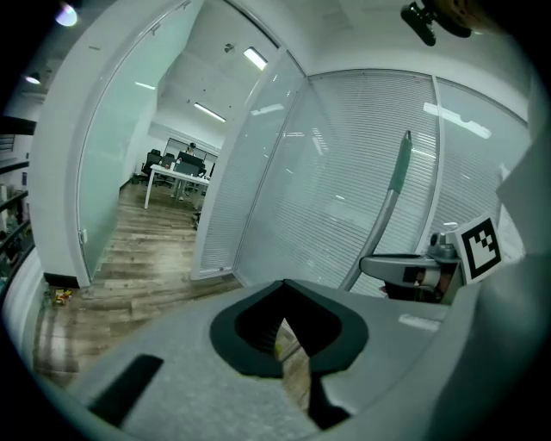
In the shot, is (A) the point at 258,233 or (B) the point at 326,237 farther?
(A) the point at 258,233

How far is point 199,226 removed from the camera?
915 millimetres

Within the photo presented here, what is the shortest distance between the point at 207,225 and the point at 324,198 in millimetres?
903

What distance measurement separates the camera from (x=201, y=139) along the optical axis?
387.1cm

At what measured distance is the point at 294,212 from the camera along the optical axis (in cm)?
99.4

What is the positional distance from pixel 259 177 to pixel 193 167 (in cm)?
238.1

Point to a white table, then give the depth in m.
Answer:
(176, 175), 2.071 m

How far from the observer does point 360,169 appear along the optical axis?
73.7cm

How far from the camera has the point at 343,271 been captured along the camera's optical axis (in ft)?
2.43

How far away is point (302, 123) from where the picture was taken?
1.03m

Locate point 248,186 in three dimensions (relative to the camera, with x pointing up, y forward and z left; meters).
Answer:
(0.284, 1.132, 0.290)

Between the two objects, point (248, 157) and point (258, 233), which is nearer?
point (248, 157)

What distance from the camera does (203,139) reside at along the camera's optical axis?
3.92 m

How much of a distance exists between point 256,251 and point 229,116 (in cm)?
511.9

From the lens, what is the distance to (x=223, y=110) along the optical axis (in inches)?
142.02

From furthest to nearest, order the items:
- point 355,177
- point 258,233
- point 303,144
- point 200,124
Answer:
point 200,124 > point 258,233 > point 303,144 > point 355,177

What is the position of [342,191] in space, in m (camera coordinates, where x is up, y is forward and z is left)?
(0.173, 0.799, -0.405)

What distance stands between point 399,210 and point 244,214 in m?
1.21
